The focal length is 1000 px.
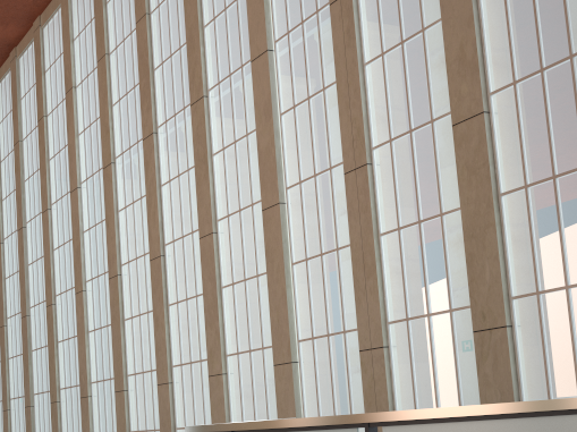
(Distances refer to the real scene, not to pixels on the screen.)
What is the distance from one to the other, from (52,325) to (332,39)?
19.4 meters

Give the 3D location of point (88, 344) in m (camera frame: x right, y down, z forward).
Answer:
(-6.58, 4.22, 32.77)

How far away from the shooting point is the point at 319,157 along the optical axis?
21017mm

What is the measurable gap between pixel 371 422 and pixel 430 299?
370 inches

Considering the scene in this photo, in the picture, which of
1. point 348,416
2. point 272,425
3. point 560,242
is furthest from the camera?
point 560,242

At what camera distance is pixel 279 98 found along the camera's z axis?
22.5 m

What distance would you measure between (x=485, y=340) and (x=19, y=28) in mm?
28155

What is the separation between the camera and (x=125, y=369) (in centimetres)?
2983

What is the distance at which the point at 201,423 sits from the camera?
2543 cm

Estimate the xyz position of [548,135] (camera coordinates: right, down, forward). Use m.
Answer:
(3.93, -1.21, 15.37)

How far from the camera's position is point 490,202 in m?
16.2

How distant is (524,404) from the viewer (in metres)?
7.44

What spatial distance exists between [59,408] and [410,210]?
21.0 meters

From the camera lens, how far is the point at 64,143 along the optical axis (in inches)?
1400

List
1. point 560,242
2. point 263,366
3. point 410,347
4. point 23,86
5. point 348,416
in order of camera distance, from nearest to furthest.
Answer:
1. point 348,416
2. point 560,242
3. point 410,347
4. point 263,366
5. point 23,86

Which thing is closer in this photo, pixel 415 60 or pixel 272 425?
pixel 272 425

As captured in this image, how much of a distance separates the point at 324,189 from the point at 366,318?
3.11m

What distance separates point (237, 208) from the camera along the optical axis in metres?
24.1

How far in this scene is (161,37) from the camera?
28294 millimetres

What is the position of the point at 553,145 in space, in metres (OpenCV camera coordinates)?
(4.00, -1.05, 15.30)

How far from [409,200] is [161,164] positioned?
1140cm

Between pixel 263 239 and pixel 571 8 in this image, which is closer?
pixel 571 8

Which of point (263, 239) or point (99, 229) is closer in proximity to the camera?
point (263, 239)
